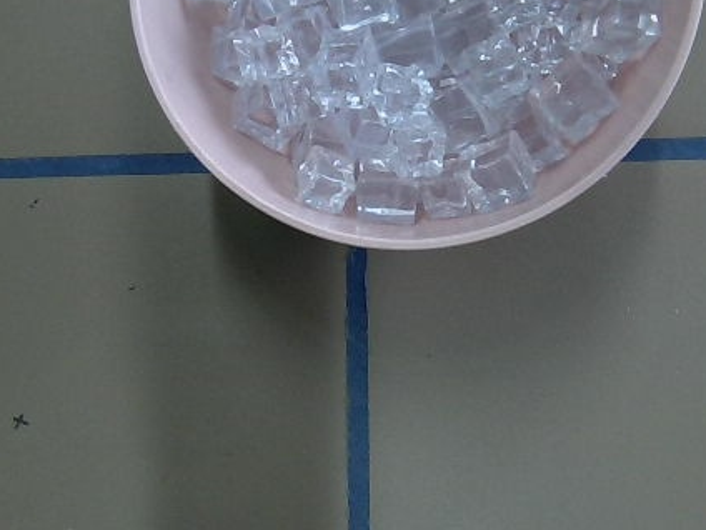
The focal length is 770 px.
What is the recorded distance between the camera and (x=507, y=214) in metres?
0.287

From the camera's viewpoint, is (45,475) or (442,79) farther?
(45,475)

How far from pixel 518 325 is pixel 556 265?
1.31 inches

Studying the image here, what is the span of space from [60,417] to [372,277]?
0.168m

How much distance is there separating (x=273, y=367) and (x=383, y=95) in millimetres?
142

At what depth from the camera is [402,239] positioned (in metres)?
0.285

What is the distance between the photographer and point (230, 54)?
319mm

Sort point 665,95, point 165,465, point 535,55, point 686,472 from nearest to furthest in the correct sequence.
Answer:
point 665,95
point 535,55
point 686,472
point 165,465

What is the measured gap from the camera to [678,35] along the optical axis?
27.0 cm

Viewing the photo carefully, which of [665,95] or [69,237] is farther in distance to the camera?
[69,237]

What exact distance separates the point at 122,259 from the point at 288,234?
0.274 ft

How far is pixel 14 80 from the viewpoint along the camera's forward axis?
0.388 metres

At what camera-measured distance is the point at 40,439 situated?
1.248 feet

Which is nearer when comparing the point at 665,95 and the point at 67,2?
the point at 665,95

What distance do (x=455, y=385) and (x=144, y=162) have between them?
0.186 metres

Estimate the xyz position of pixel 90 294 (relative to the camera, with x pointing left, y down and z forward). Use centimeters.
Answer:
(12.9, 1.4, 38.1)

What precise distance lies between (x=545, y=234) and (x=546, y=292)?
0.090 ft

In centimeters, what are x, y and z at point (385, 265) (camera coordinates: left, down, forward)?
(-1.5, 0.0, 36.7)

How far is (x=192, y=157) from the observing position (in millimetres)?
378

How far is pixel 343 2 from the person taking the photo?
0.308 m

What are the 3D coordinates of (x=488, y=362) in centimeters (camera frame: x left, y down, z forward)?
(-6.4, 4.6, 36.1)

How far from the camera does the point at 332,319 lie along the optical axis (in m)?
0.369

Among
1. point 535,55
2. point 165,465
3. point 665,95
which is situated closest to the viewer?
point 665,95
